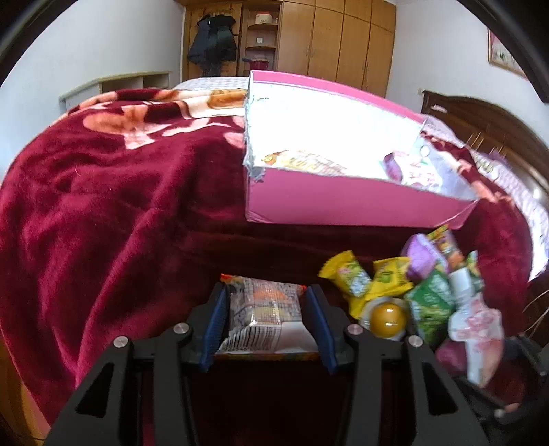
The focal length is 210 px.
1. what is the distance from camera to the surface at column 126, row 120 minus the distance to the surface at column 234, row 251
Tell me briefly.
Approximately 91 mm.
2. how far is it the surface at column 126, row 120 to the surface at column 234, row 251
Tell me briefly.
I'd say 282 mm.
3. Let me know the depth of the surface at column 311, row 298. Tell me briefly.
I'd say 98 mm.
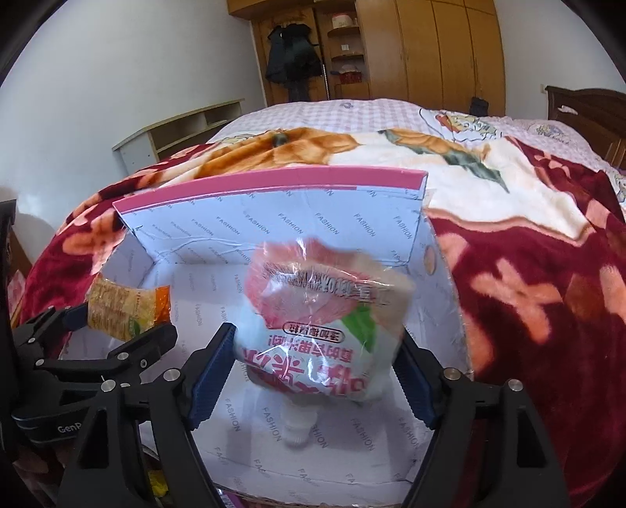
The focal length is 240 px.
4. what is the distance from camera to the surface at column 285, row 63 minus the distance to the surface at column 229, row 231
Tell me briefly.
Approximately 1985 mm.
5. how far is it the surface at column 365, row 72 to the surface at column 285, row 63
Tell me briefly.
I'd say 977 mm.
6. Let me know the depth of the surface at column 155, row 230. Tell me briefly.
I'd say 199 mm.
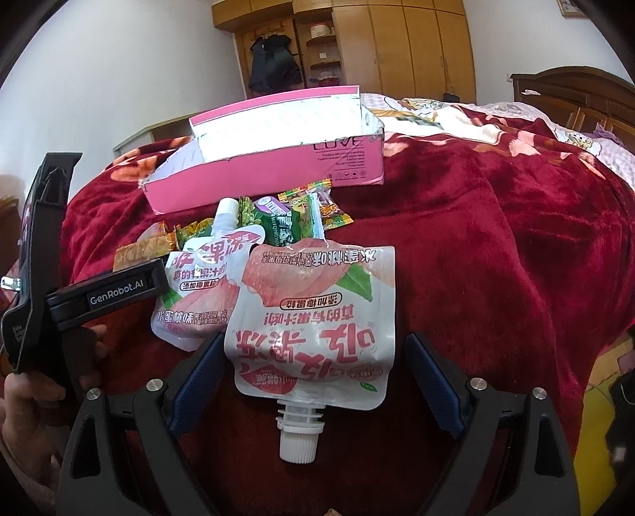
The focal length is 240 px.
7. what is the distance from camera to the surface at column 199, row 110 minus the distance to the surface at column 133, row 143
Tell me briefly.
Approximately 843 mm.
8. how far is it the surface at column 133, row 143 to the surface at column 211, row 322
Tell me briefly.
I'd say 1712 mm.
9. Let me know the depth of the surface at column 506, row 378. Tell me briefly.
I'd say 79 mm.
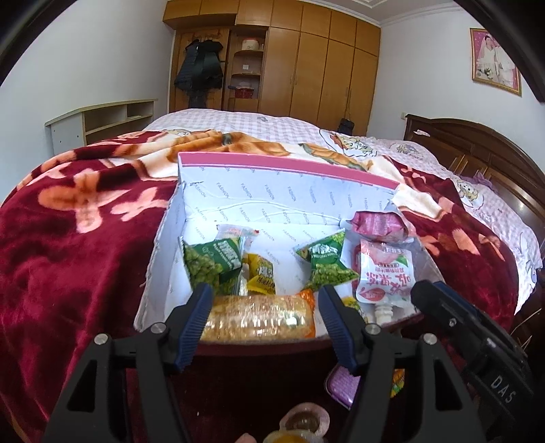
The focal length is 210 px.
10. what is the distance from camera to the surface at column 408, row 163 minus the distance to the surface at column 323, row 179
Tell me briefly.
Approximately 590 mm.
11. how far is it the surface at column 361, row 71 to the surface at column 153, row 274
Tell me briefly.
I'd say 3324 mm.
12. Let me know the depth of the surface at column 153, row 274. Tell me briefly.
I'd say 138 mm.
